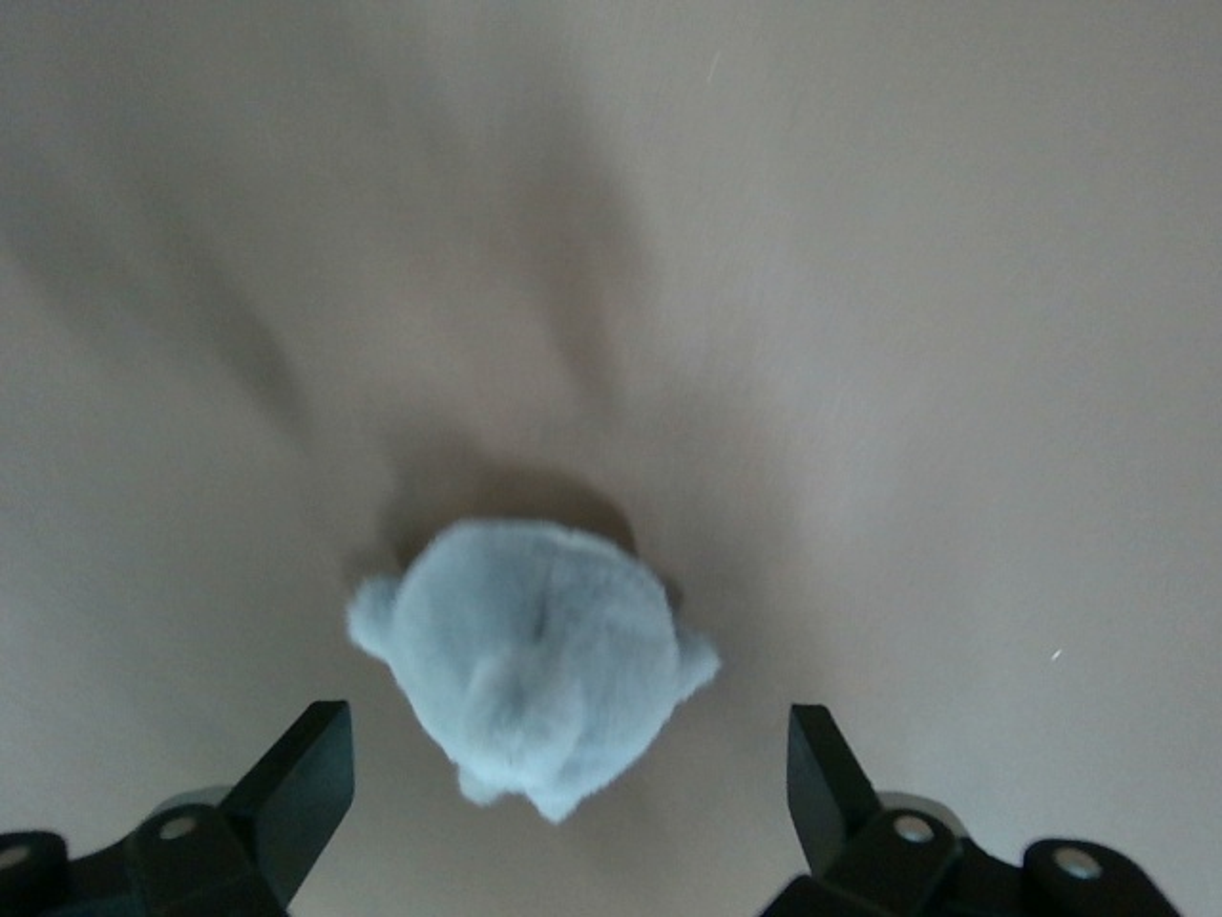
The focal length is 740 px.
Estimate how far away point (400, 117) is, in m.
0.182
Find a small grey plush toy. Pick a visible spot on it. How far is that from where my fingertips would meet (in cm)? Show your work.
Where the fingertips would meet: at (570, 746), depth ≈ 16.4 cm
Small grey plush toy: at (531, 644), depth ≈ 20.8 cm
Forward = object depth - fingertip depth = 20.8 - 16.4 = 4.4 cm
Right of the fingertips ≈ -1.4 cm
Down from the fingertips ≈ -1.2 cm
Distance = √(forward² + right² + down²) = √(4.4² + (-1.4)² + (-1.2)²) = 4.8 cm
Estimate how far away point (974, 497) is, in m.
0.256
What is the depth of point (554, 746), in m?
0.198
